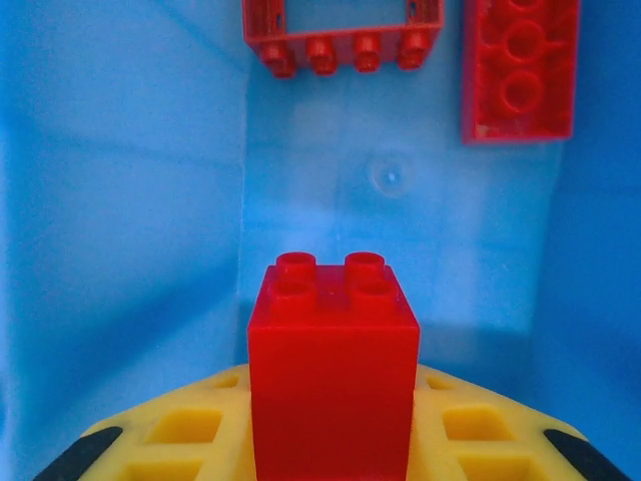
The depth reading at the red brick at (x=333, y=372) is 6.7cm.
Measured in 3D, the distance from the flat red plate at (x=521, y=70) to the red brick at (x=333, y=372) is 12.0cm.
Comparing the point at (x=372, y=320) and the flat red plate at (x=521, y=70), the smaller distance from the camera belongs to the point at (x=372, y=320).
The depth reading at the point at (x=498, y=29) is 13.2cm.
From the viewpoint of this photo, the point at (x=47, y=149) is 6.7cm away.
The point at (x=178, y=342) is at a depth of 12.0cm.
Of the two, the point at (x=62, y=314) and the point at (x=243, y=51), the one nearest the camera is the point at (x=62, y=314).
